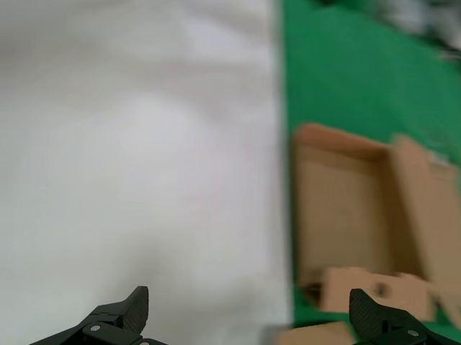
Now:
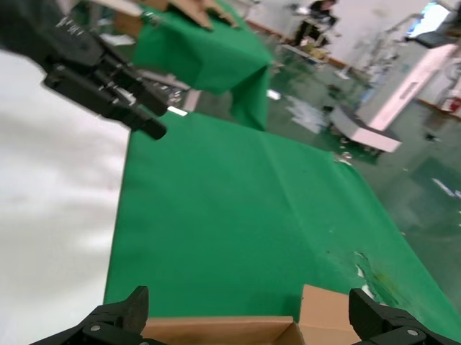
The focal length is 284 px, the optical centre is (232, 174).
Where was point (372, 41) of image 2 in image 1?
out of view
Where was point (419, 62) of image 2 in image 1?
out of view
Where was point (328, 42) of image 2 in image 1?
out of view
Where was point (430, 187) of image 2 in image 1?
out of view
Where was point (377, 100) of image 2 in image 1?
out of view
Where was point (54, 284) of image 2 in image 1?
[252, 104]
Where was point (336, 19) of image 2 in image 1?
out of view
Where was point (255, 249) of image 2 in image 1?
[357, 110]
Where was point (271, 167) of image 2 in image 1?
[372, 54]
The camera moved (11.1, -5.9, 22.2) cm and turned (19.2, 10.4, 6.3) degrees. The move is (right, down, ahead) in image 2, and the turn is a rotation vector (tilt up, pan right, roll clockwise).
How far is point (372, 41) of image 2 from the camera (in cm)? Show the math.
Match in image 1: out of view, so can't triangulate
Depth by eye ≈ 431.0 cm
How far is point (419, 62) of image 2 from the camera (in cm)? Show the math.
Match in image 1: out of view, so can't triangulate
Depth by eye ≈ 214.9 cm
